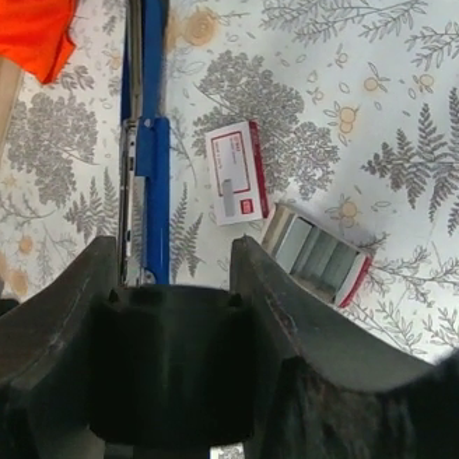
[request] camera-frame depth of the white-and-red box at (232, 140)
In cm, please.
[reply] The white-and-red box at (232, 140) sits about 42.5 cm away.
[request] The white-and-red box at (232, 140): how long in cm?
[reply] Maybe 6.7 cm.
